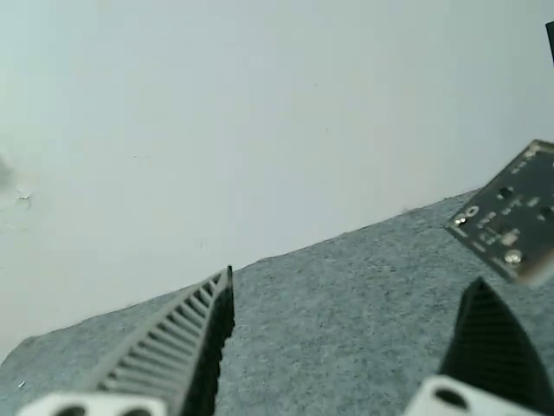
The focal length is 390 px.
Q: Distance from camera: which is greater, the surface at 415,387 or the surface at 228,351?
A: surface at 228,351
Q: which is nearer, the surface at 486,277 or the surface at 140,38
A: surface at 486,277
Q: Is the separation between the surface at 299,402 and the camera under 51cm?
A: Yes.
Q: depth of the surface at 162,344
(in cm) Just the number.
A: 9
